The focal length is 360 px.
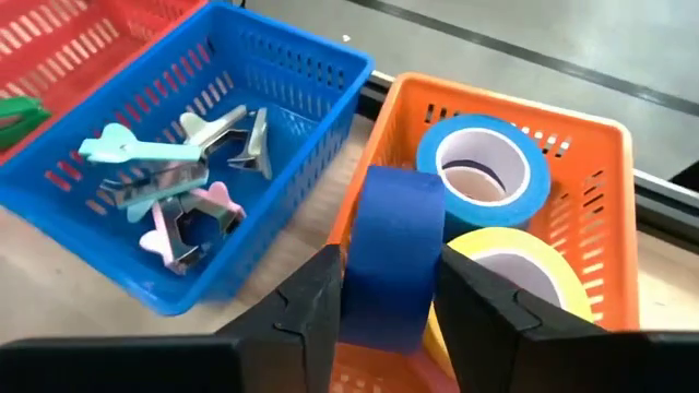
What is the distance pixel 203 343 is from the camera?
0.118 feet

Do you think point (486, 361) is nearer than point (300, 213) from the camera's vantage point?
Yes

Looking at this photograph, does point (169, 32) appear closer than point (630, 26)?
Yes

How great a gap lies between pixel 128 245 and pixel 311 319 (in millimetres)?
169

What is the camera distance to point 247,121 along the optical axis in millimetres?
229

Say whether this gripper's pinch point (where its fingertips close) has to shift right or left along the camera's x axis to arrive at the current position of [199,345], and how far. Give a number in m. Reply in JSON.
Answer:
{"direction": "left", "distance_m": 0.027}

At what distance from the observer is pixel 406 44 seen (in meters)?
1.525

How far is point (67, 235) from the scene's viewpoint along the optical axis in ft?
0.455

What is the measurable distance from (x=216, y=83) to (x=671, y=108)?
1.698 m

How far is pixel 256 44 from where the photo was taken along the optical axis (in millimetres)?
219

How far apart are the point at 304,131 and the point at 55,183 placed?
13.3cm

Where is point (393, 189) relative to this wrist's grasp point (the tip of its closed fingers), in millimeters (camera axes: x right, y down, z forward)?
(1, -21, 3)

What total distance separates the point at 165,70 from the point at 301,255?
0.131 meters

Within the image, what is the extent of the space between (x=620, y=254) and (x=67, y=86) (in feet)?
1.131

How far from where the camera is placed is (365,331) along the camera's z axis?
0.109 meters

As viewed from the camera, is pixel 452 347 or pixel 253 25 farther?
pixel 253 25

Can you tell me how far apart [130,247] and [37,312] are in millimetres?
54

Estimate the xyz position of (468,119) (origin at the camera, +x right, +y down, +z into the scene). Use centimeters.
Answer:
(5.5, -3.9, 17.7)

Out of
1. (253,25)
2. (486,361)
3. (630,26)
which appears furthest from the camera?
(630,26)

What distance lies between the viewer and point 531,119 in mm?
176

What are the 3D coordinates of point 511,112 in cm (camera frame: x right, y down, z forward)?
(7.8, -4.3, 17.8)

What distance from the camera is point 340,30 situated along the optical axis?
1582 millimetres

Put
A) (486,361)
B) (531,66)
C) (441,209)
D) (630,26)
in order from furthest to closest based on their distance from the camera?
1. (630,26)
2. (531,66)
3. (441,209)
4. (486,361)

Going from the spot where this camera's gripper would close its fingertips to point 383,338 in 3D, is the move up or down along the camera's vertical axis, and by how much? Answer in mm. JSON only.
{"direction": "down", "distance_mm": 25}

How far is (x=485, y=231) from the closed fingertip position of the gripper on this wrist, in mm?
56

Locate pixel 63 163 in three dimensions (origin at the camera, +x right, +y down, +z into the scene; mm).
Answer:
(-142, -17, 171)

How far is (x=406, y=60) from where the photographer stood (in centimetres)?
147.0
